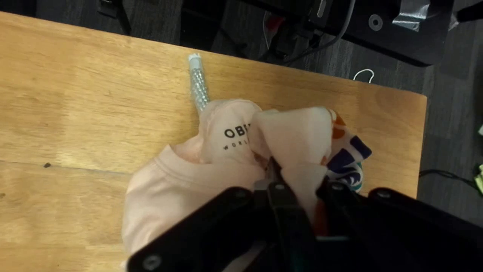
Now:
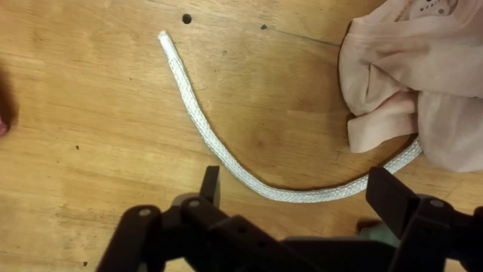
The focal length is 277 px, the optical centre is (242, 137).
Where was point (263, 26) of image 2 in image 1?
[47, 164]
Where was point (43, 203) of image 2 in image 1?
out of view
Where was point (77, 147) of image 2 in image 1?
out of view
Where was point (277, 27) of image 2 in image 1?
[63, 163]
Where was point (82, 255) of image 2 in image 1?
out of view
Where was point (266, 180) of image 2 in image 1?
out of view
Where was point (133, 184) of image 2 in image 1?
out of view
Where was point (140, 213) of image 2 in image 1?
on the gripper
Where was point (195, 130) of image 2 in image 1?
out of view
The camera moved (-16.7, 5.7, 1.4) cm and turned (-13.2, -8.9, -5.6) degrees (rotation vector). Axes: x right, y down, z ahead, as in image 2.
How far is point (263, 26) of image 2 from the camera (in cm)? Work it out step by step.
Same point in image 1: (47, 164)
Lens distortion: small
With the camera's turn undone = (47, 164) rotated by (13.2, 8.9, 5.6) degrees = (105, 85)
Disparity in x = 105 - 263 = -158 px
Pixels from centre = 105 - 242 = -137 px
Depth = (focal length * move right - pixels from centre * move ahead) / disparity = (277 * (-16.7) - (-137) * 1.4) / (-158) = (-4625.9 - (-191.8)) / (-158) = -4434.1 / (-158) = 28.1 cm
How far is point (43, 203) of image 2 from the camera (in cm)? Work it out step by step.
Same point in image 1: out of view, so can't triangulate
Depth ~ 31.7 cm
